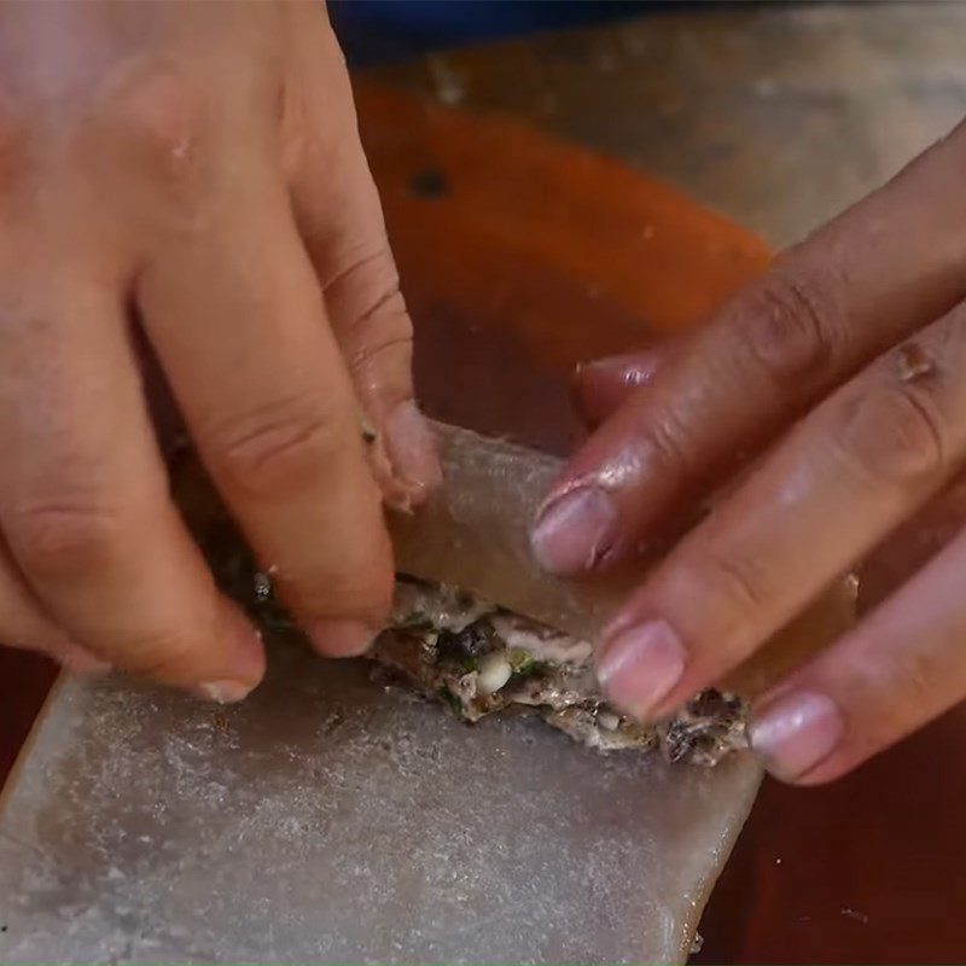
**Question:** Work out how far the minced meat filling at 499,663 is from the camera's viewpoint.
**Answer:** 27.4 centimeters.

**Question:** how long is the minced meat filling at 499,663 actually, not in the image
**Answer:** 7.8 centimeters.

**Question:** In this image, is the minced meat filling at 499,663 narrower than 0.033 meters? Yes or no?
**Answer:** Yes.

